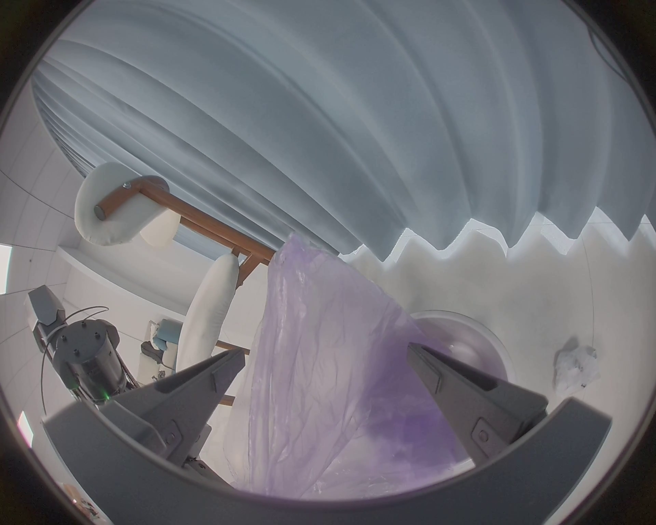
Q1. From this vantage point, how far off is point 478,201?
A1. It's 342 millimeters away.

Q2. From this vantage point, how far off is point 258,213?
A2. It's 685 millimeters away.

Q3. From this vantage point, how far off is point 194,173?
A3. It's 492 millimeters away.

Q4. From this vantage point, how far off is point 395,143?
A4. It's 250 millimeters away.

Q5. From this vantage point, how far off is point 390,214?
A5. It's 466 millimeters away.

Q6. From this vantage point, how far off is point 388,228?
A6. It's 503 millimeters away.

